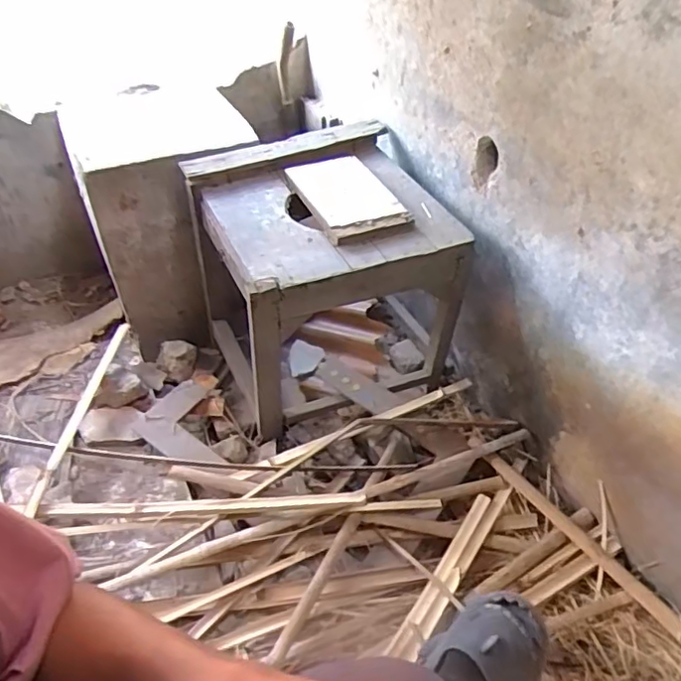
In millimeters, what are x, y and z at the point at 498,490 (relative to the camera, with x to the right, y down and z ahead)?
(301, 286, 1112)

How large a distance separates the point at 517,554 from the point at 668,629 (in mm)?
247

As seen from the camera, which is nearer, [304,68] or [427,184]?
[427,184]

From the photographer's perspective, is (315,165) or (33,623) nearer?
(33,623)

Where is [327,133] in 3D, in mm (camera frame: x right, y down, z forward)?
(-29, -445, 1258)

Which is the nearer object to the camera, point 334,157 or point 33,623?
point 33,623

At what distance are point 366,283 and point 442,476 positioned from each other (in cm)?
41.5

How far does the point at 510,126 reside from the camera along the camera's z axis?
0.972 m

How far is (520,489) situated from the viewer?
1121 mm

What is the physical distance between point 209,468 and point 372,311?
2.014 feet

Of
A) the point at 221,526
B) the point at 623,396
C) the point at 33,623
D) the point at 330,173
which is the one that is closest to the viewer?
the point at 33,623

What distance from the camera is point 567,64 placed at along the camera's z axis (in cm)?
83.0

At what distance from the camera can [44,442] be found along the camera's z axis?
3.858ft

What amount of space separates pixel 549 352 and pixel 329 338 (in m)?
0.571

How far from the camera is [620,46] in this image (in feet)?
2.482

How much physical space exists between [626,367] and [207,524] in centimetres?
74.0

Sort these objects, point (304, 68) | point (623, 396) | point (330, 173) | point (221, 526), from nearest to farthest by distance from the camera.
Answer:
1. point (623, 396)
2. point (221, 526)
3. point (330, 173)
4. point (304, 68)

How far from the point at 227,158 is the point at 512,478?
33.04 inches

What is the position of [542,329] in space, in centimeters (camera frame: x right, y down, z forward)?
(36.7, -2.1, 106.5)

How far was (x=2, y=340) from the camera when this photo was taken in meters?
1.422

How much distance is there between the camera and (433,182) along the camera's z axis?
1205 mm

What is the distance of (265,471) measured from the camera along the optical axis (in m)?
1.107

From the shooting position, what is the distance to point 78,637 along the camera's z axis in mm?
394
